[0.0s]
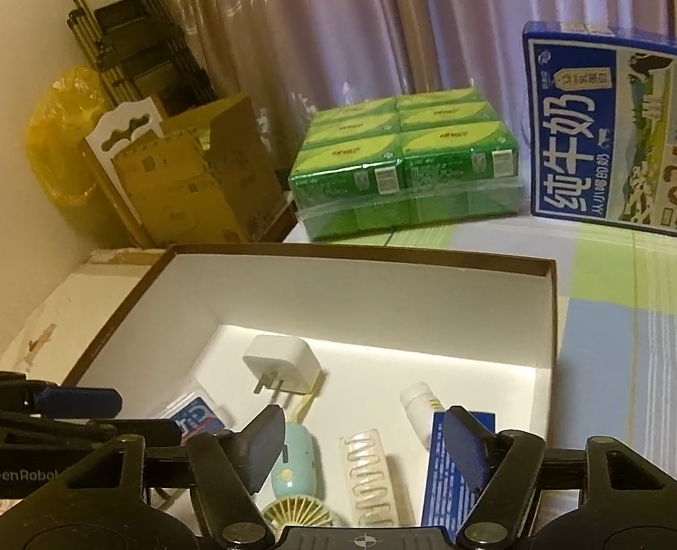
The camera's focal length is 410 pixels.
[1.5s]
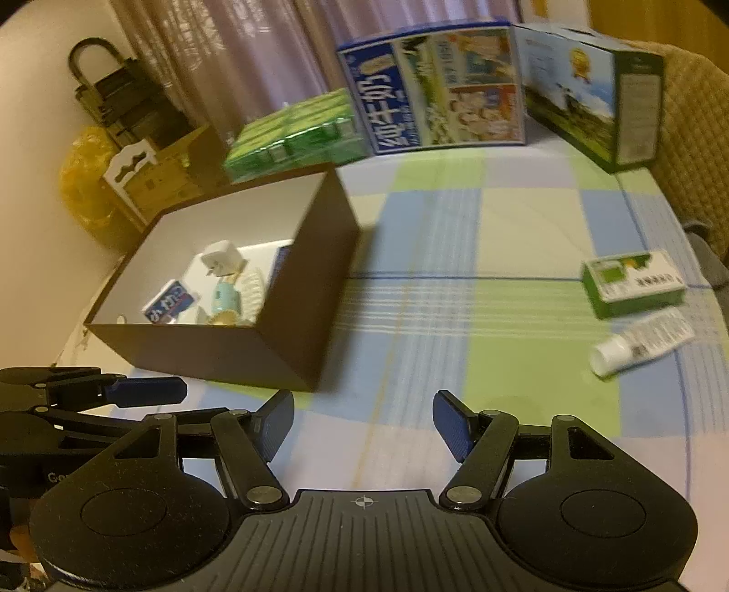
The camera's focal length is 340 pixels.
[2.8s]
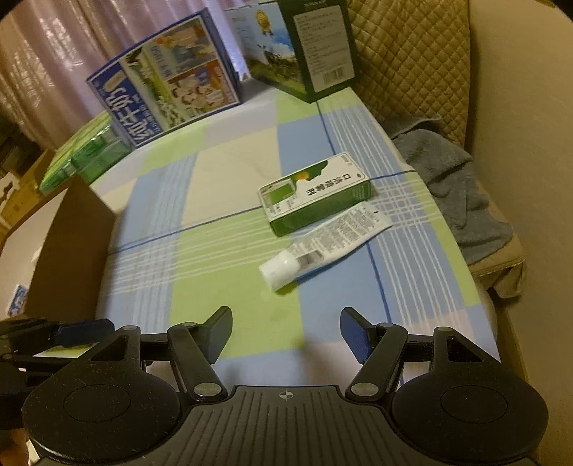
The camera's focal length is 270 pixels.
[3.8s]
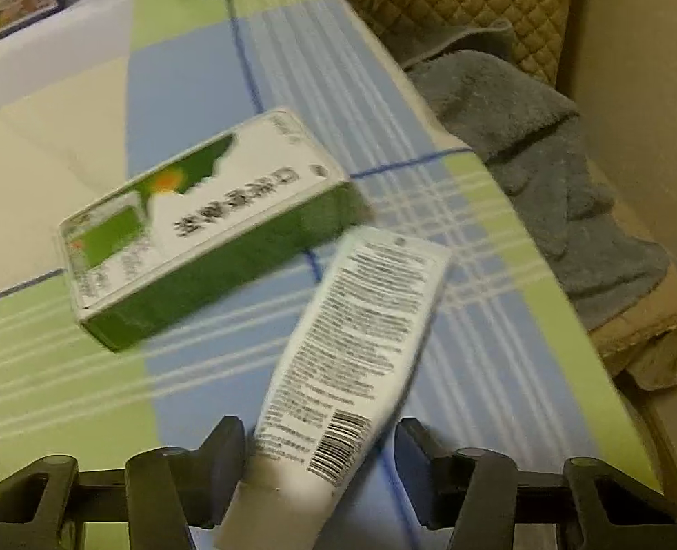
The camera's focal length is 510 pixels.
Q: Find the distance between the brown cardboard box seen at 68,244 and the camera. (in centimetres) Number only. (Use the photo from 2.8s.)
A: 28.1
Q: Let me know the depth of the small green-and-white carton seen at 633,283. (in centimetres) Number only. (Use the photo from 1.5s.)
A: 25.9
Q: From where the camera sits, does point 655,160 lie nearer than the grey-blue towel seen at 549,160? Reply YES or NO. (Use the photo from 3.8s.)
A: NO.
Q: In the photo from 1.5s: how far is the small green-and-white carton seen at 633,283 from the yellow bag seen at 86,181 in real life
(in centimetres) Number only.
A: 177.8
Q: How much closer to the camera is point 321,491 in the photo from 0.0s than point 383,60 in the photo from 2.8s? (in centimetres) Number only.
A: 21.2
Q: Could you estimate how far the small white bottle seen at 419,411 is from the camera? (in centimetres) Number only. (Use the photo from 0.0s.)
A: 29.4
